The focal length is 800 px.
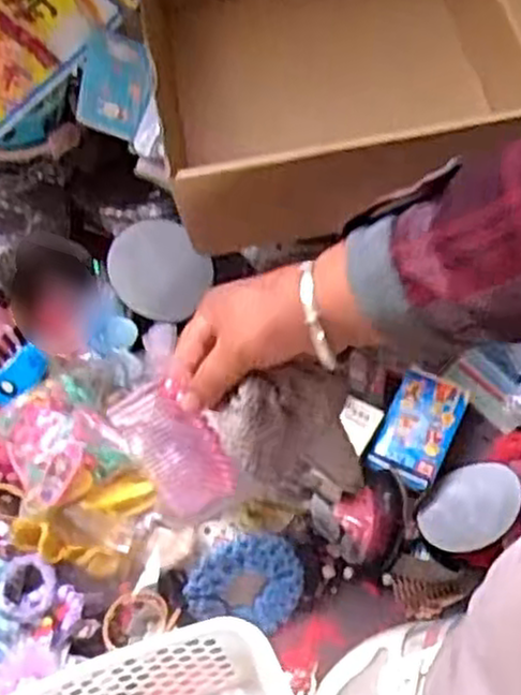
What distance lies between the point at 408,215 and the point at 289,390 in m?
0.14

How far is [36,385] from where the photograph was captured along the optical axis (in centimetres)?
72.8

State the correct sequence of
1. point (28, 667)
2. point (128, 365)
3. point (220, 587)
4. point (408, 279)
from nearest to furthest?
point (408, 279)
point (28, 667)
point (220, 587)
point (128, 365)

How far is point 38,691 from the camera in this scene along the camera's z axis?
1.606ft

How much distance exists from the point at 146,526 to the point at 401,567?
8.86 inches

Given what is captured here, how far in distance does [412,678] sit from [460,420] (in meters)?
0.24

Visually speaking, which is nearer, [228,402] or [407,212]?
[407,212]

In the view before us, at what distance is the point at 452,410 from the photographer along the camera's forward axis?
71.5 cm

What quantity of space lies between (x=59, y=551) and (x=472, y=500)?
34.7 cm

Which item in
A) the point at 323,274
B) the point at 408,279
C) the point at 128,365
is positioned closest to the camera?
the point at 408,279

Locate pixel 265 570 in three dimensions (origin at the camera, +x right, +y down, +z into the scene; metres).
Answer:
(0.004, 0.185, 0.649)

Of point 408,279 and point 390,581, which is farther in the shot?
point 390,581

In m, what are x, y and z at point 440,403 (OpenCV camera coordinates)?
(0.164, 0.052, 0.717)

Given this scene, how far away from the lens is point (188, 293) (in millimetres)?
730

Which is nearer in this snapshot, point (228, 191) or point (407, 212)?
point (407, 212)

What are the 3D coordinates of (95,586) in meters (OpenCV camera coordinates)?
(-0.135, 0.196, 0.652)

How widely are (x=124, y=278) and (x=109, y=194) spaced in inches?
5.87

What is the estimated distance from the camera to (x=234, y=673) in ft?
1.81

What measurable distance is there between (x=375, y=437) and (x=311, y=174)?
0.787 ft

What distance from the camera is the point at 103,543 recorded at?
0.63 meters

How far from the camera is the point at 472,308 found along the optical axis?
0.41 meters

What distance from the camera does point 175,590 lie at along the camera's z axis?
63.8 cm

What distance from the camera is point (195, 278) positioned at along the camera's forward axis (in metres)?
0.73
